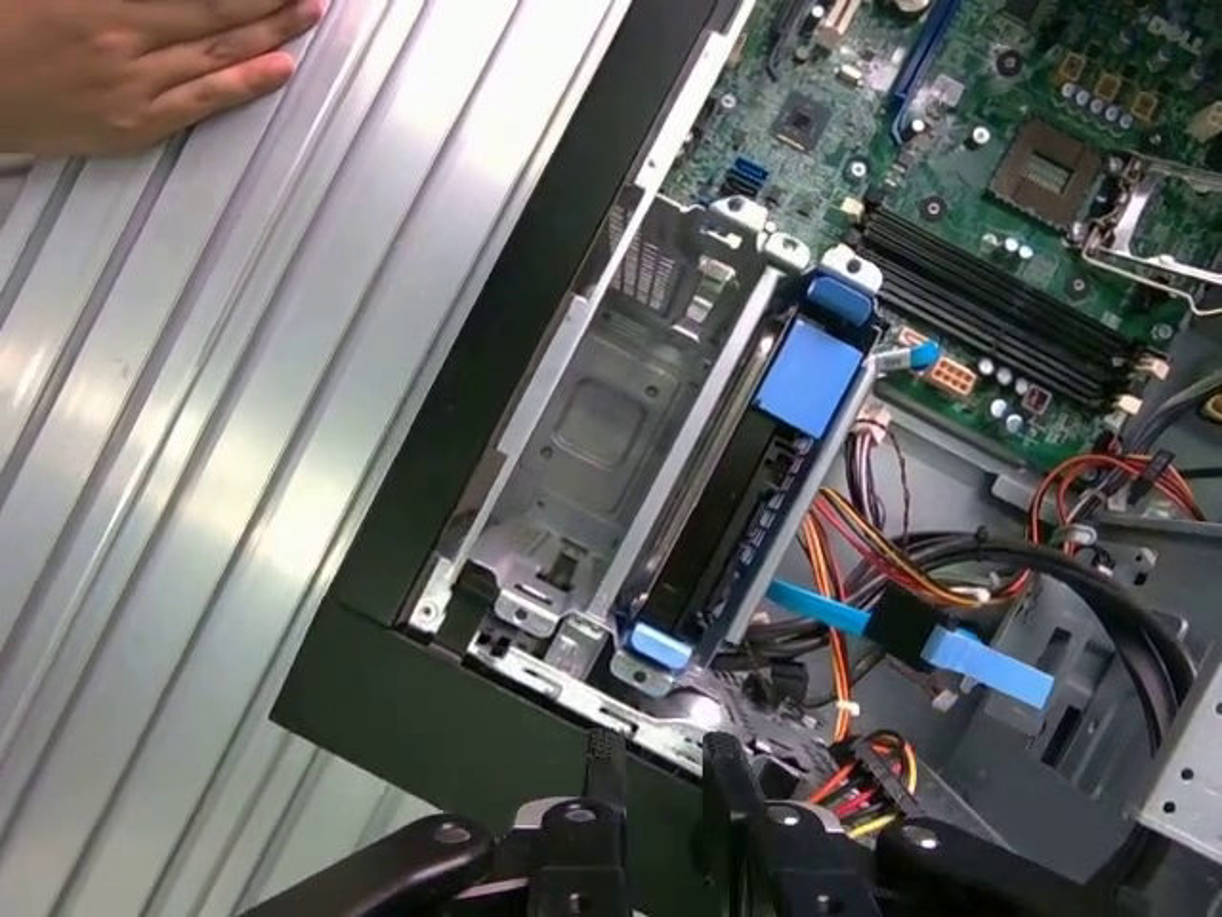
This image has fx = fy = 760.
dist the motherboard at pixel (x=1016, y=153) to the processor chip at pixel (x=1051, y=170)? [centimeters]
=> 2 cm
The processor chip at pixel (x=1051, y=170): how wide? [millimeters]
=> About 41 mm across.
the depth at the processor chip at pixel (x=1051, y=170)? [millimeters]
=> I'd say 339 mm.
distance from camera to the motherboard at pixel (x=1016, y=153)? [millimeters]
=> It's roughly 338 mm from the lens.
